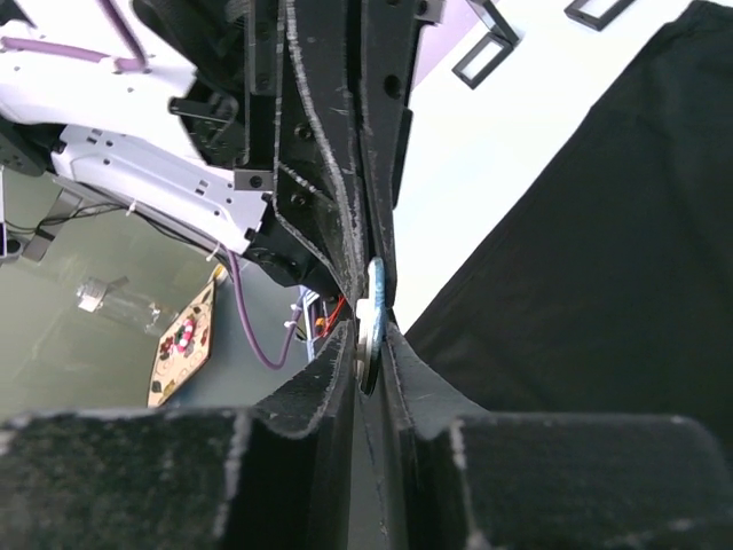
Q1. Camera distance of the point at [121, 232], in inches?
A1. 42.4 inches.

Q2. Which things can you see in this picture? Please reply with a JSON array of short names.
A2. ["black gripper fingers", "small shiny object", "black cloth", "white table", "purple cable", "clear bottle", "wooden board", "black rectangular frames", "white perforated frame"]

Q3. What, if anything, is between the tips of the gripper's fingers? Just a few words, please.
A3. a small, thin, shiny silver-and-white object

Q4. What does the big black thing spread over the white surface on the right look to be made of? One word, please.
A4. Fabric

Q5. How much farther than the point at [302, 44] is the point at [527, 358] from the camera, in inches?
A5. 7.7 inches.

